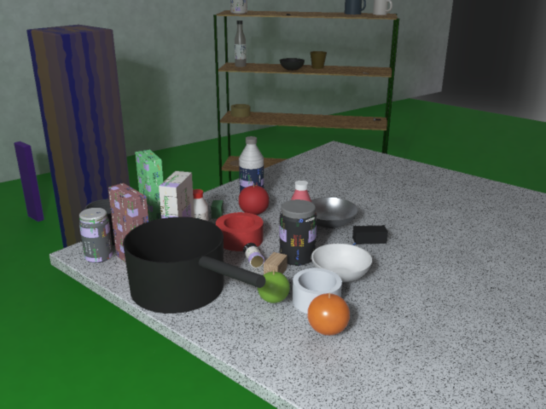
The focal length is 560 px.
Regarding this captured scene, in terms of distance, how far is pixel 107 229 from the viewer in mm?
1249

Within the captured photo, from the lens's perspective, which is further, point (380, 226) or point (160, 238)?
point (380, 226)

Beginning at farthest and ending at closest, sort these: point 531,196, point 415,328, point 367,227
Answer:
1. point 531,196
2. point 367,227
3. point 415,328

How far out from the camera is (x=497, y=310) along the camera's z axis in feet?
3.63

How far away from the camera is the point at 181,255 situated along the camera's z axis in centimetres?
125.6

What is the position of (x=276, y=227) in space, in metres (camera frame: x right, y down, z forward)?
(0.010, 0.060, 1.432)

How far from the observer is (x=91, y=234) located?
123.1 cm

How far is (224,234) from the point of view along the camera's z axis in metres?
1.31

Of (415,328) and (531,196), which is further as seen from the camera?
(531,196)

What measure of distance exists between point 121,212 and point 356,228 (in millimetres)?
549

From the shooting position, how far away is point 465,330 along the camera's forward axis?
104.7cm

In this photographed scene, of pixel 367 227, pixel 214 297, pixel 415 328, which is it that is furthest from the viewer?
pixel 367 227

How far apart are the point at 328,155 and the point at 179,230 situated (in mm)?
844

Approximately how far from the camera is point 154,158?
1.35m

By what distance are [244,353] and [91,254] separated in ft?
1.53

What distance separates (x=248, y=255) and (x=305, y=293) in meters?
0.22

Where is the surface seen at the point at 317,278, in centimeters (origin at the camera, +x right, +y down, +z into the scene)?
(9.2, 15.2, 115.5)

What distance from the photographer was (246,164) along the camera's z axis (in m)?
1.50

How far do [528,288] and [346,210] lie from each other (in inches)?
19.03

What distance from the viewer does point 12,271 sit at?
8.681 feet

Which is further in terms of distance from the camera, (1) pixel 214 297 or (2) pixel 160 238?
(2) pixel 160 238

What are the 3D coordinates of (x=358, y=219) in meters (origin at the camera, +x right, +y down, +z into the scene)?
(0.226, 0.039, 1.479)

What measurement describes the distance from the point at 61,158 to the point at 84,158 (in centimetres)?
13.3
